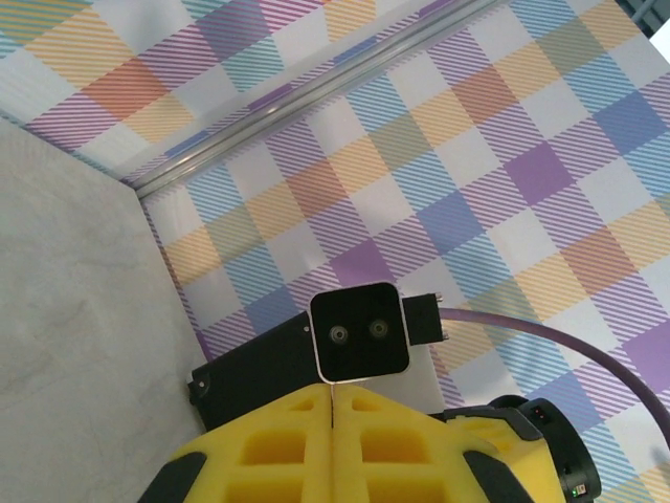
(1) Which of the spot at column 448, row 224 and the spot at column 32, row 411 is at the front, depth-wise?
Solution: the spot at column 32, row 411
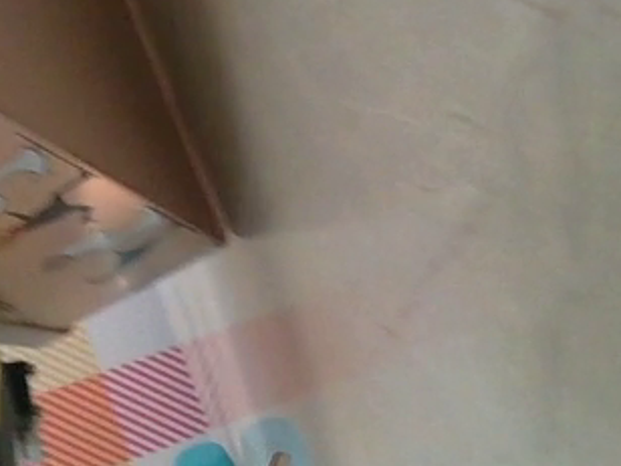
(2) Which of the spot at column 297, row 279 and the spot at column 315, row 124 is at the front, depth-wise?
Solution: the spot at column 315, row 124
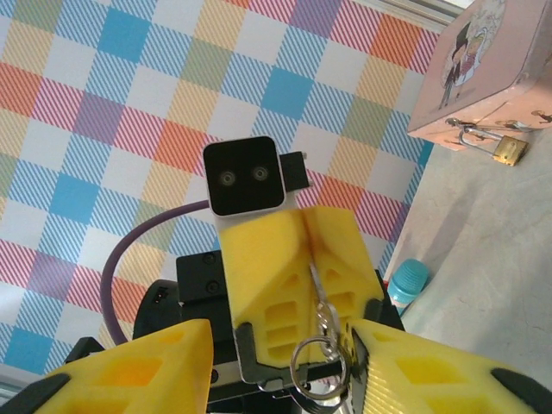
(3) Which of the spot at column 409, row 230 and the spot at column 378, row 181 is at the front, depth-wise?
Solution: the spot at column 409, row 230
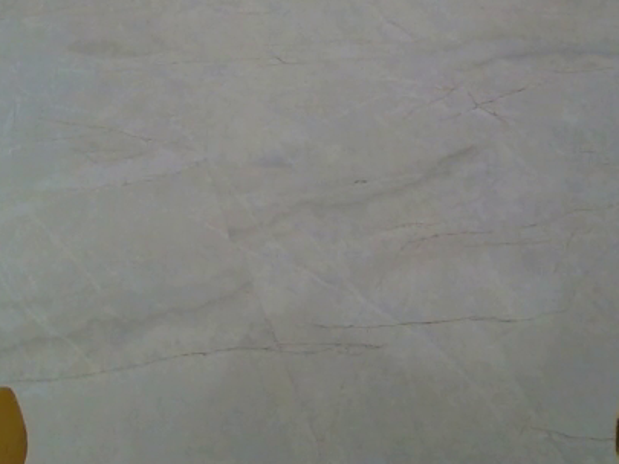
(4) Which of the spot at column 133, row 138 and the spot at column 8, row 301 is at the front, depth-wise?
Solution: the spot at column 8, row 301
